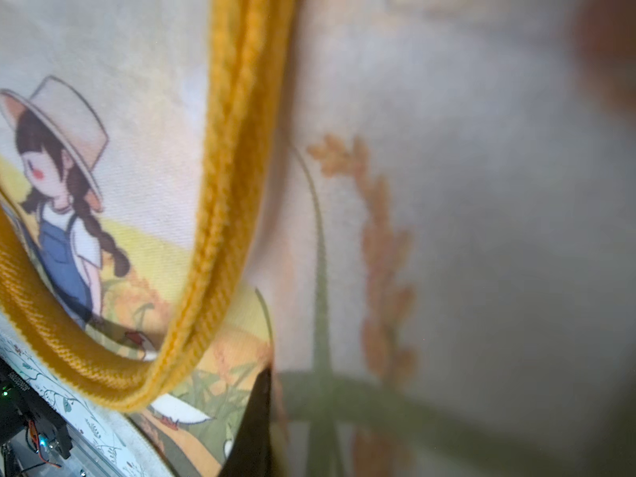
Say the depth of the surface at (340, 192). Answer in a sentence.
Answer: The distance from the camera to the surface at (340, 192) is 6.2 centimeters.
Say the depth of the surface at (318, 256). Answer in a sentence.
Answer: The distance from the camera to the surface at (318, 256) is 7.1 centimeters.
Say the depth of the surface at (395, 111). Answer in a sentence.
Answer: The distance from the camera to the surface at (395, 111) is 5.3 centimeters.
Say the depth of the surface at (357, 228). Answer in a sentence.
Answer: The distance from the camera to the surface at (357, 228) is 6.5 centimeters.
